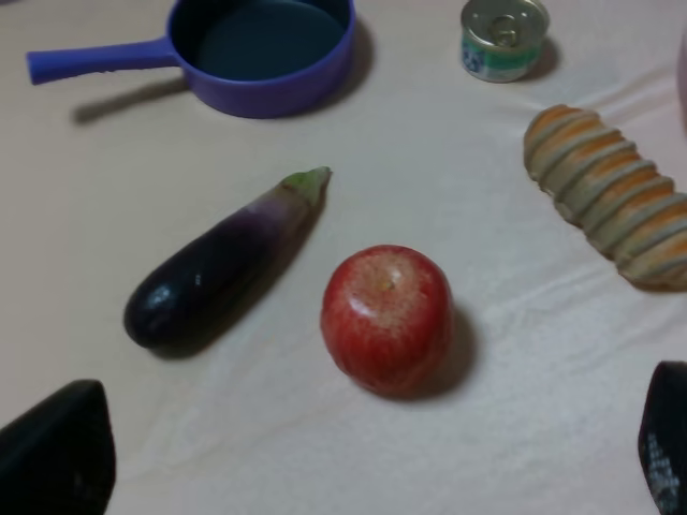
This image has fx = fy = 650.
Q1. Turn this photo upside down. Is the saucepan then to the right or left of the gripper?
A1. right

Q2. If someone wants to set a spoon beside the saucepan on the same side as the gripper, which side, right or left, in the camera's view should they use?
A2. right

